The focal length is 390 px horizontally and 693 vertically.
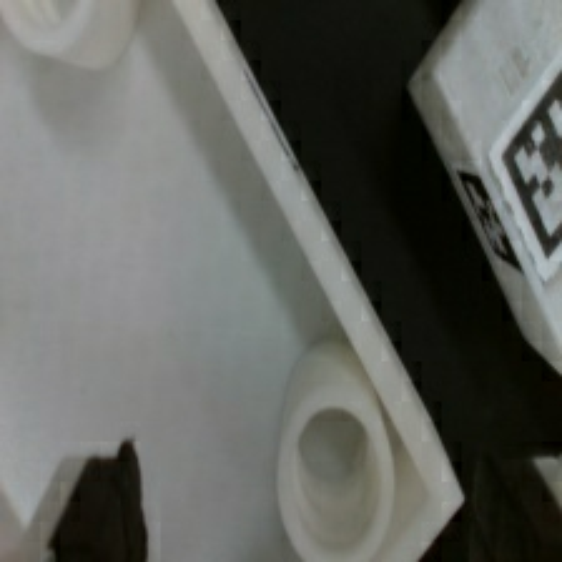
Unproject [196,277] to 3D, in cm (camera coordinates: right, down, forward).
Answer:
(-3.0, 0.0, 13.7)

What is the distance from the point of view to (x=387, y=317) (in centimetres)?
13.4

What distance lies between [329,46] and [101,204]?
0.083m

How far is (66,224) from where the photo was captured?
13.9 cm

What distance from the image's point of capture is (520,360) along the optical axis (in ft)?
0.435

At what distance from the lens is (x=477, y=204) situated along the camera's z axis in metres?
0.115

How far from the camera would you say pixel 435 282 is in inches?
5.20

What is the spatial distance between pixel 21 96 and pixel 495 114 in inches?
5.83

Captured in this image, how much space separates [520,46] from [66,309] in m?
0.149

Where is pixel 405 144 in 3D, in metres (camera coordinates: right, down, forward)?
(0.039, -0.024, 0.128)

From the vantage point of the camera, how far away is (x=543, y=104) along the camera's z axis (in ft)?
0.327

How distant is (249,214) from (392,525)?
8.0 cm

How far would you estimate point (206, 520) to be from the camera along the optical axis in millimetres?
146

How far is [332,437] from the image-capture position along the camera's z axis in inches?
5.49

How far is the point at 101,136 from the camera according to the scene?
0.135 meters

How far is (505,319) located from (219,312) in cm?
9.6

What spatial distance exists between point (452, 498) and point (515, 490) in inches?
2.74

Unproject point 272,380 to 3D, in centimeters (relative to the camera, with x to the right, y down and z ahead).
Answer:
(-0.4, 2.0, 13.9)
